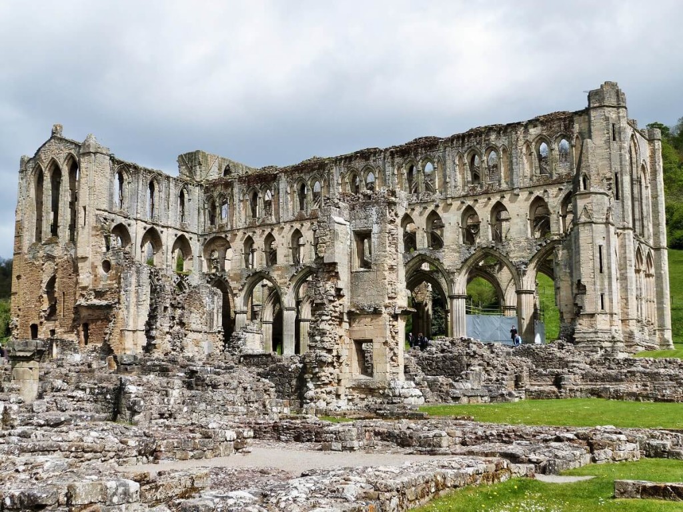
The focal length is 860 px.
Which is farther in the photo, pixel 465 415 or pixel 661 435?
pixel 465 415

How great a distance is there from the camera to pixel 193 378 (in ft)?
77.4

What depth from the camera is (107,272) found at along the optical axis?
44938mm

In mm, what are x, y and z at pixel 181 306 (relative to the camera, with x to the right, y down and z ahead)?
(-7046, 2212, 37906)

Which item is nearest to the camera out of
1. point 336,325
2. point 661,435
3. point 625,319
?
point 661,435

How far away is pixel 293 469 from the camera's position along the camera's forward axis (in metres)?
12.2

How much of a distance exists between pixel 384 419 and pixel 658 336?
27992 mm

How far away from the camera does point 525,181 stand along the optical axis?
142ft

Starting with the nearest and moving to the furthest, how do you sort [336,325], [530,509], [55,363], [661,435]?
[530,509]
[661,435]
[336,325]
[55,363]

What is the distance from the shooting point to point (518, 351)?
33.7 m

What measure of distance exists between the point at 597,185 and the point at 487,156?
6758 mm

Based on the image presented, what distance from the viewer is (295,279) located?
4928 centimetres

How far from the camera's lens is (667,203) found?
245 feet

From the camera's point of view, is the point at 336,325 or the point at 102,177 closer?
the point at 336,325

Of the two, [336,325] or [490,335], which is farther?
[490,335]

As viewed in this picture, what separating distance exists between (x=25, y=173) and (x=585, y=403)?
118 feet

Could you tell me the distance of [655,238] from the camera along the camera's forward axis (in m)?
46.0

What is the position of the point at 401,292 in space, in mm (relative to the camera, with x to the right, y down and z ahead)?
(1731, 1043, 24750)

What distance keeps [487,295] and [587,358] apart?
3177cm

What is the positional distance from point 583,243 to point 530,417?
19.7 meters

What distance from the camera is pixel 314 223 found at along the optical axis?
49.0 m

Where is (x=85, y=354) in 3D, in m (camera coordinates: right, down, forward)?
(-11.31, 4.35, 38.16)

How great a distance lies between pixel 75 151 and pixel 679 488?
42347 mm
